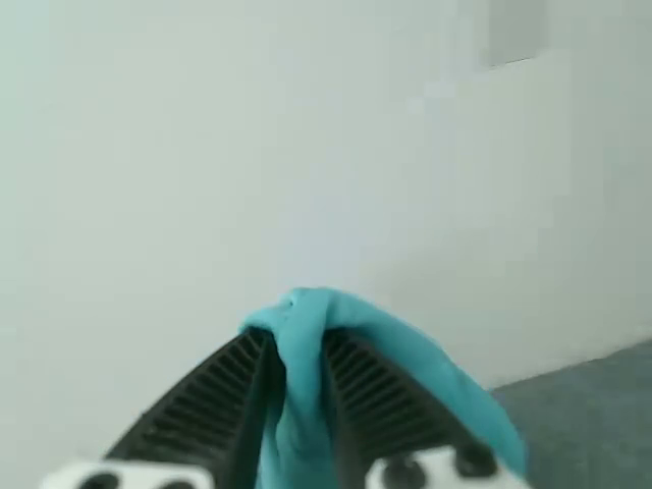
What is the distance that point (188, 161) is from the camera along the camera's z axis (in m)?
0.402

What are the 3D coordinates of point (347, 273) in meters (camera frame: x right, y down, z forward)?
(0.024, 0.028, 0.457)

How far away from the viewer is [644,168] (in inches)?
17.26

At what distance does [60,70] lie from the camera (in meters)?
0.366

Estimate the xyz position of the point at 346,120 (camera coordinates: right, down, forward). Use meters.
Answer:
(0.020, -0.108, 0.398)

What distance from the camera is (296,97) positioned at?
38.7cm

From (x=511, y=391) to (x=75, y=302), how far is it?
0.463m

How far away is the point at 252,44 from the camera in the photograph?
0.368 metres

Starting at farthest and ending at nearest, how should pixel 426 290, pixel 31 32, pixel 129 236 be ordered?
pixel 426 290 > pixel 129 236 > pixel 31 32

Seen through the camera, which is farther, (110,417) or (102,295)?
(110,417)

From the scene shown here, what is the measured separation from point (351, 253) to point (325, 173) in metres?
0.084

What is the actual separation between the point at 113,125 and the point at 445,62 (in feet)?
0.924

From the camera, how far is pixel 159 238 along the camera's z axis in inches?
16.84

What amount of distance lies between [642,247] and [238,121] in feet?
1.374

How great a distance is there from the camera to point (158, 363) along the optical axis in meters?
0.471

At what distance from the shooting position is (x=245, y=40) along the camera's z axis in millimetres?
366

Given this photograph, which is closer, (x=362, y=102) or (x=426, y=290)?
(x=362, y=102)

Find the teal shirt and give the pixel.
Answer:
(307, 398)
